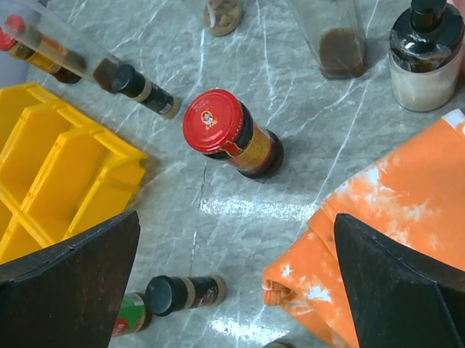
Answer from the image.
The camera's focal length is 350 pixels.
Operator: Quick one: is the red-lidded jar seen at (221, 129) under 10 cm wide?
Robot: Yes.
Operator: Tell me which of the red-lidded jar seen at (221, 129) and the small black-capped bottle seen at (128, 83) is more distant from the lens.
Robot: The small black-capped bottle.
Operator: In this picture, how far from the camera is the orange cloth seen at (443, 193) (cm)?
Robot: Around 31.6 cm.
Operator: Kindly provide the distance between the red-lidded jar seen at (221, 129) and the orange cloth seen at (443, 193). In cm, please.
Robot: Around 21.6 cm.
